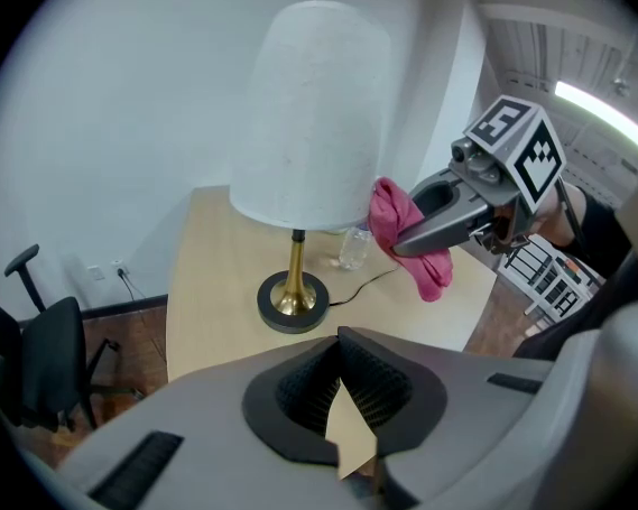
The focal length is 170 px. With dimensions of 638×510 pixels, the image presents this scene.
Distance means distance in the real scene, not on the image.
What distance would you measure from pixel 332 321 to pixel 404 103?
4.748ft

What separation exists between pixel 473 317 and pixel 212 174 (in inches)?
43.96

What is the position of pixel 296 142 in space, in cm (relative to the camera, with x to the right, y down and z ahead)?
(-1.6, -7.4, 9.9)

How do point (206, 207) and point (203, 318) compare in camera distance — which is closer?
point (203, 318)

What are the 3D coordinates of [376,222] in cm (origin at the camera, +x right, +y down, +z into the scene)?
(5.3, -3.1, 15.0)

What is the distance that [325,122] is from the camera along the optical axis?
93mm

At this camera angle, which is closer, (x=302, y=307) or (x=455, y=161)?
(x=455, y=161)

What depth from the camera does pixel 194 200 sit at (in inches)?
23.39

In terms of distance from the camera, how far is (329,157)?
10.6 cm

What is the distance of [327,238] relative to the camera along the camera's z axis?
523 mm

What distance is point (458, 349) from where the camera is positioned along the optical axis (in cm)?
26.0

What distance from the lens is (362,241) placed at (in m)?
0.37

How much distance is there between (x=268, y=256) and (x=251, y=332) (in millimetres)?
199

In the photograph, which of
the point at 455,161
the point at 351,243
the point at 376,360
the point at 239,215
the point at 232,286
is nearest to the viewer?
the point at 376,360

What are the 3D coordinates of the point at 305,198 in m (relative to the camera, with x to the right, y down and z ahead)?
(-0.010, -0.040, 0.118)

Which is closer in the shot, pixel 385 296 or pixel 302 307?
pixel 302 307

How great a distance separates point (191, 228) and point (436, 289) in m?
0.61

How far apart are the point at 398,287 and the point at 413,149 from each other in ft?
3.79

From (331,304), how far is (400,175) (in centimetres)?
124.7

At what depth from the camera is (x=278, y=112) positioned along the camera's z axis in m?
0.09

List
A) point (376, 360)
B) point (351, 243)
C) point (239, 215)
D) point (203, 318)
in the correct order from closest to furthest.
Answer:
point (376, 360)
point (203, 318)
point (351, 243)
point (239, 215)

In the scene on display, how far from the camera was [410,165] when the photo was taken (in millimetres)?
1052

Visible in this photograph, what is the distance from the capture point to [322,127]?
0.10 metres
